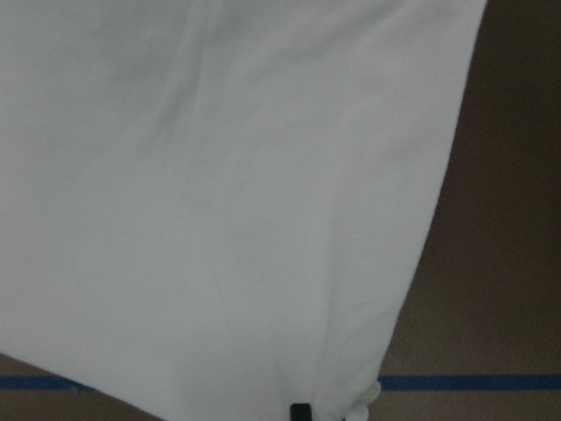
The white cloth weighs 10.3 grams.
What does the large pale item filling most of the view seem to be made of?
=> It seems to be made of soft fabric.
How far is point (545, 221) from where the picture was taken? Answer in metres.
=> Its depth is about 0.218 m.
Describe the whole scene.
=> A white cloth with soft folds covers most of the view, over a dark brownish surface. A straight blue stripe runs across the surface near the bottom, and a small dark tip shows at the bottom edge. The picture is dim and slightly blurry.
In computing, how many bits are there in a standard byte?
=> A standard byte has eight bits.
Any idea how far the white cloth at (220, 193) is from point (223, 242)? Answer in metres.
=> It's about 0.028 m.
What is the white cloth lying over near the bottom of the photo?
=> It is lying over a dark surface with a blue stripe.
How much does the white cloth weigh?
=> The white cloth weighs 10.3 grams.
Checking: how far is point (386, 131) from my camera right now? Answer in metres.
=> Around 0.212 m.
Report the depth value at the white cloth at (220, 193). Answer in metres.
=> Roughly 0.229 m.
